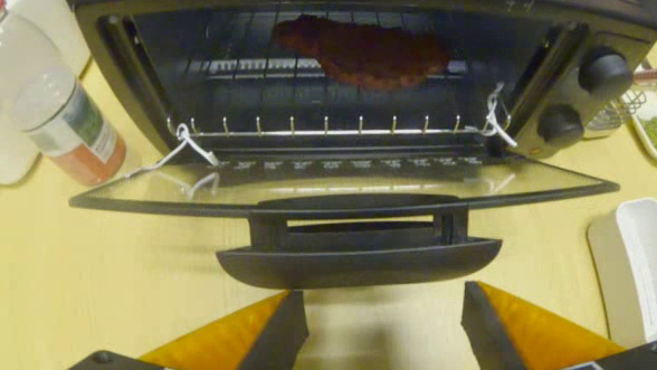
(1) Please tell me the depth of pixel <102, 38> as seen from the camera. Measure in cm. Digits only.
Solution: 13.3
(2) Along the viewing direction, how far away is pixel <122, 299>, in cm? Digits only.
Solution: 23.1
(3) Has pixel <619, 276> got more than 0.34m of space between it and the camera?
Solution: No
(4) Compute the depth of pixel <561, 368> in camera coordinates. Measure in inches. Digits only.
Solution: 2.8
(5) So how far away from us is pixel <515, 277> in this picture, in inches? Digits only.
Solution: 9.3
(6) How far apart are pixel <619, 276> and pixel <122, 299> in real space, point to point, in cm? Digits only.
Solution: 37.5
